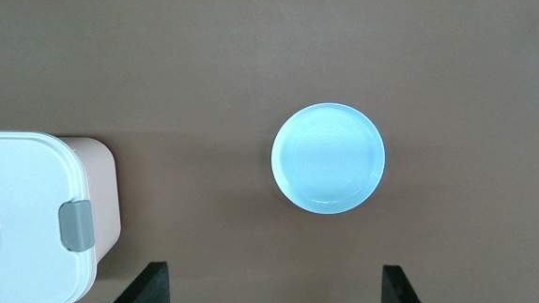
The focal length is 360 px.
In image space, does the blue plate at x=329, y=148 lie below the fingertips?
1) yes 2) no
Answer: 2
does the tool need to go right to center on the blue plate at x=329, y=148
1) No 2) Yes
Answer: 2
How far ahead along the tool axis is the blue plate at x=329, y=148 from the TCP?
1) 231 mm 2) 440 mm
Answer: 2
